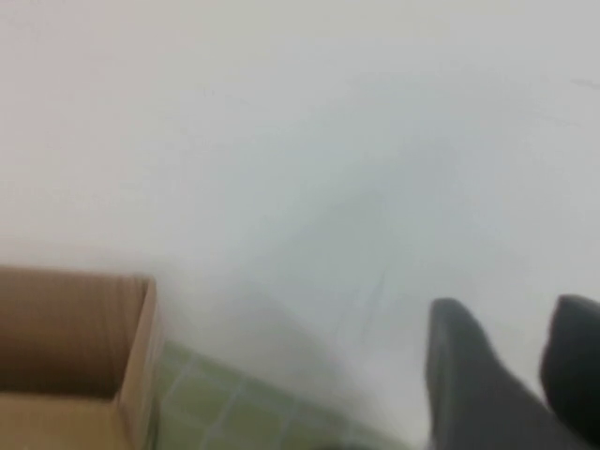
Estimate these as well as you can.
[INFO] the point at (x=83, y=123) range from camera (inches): 16.6
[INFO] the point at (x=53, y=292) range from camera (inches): 15.1
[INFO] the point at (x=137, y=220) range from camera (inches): 17.9
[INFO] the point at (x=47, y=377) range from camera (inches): 17.2
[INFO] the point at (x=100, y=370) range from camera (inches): 17.0
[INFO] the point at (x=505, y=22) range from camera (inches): 10.2
